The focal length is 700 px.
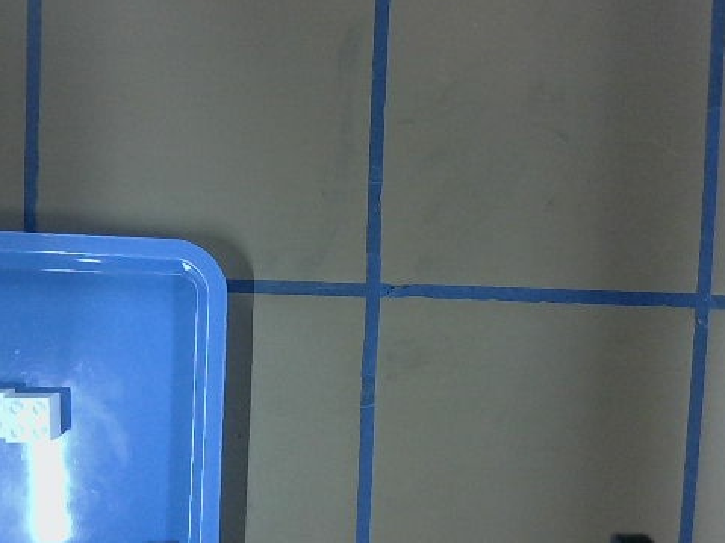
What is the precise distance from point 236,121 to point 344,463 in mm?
258

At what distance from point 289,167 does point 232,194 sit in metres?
0.045

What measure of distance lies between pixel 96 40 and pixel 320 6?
0.160 m

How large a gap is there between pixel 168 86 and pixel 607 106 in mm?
311

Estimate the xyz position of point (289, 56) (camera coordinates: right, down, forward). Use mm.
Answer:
(-51, -152, 502)

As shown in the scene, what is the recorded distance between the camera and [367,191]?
0.506 m

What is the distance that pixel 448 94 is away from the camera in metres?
0.507

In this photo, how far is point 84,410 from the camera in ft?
1.643

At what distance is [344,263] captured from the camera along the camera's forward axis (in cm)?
50.7

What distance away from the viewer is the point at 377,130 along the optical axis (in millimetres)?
506

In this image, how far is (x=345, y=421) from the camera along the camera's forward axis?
509 mm

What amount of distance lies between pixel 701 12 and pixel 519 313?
0.814 feet

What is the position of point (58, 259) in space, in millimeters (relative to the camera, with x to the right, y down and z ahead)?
(-211, -8, 483)

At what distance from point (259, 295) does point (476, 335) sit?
15.9 centimetres

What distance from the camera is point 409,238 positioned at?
0.508 metres

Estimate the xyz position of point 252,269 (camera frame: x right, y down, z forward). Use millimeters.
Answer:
(-79, -1, 505)

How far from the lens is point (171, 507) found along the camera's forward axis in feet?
1.656

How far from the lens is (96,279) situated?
499mm
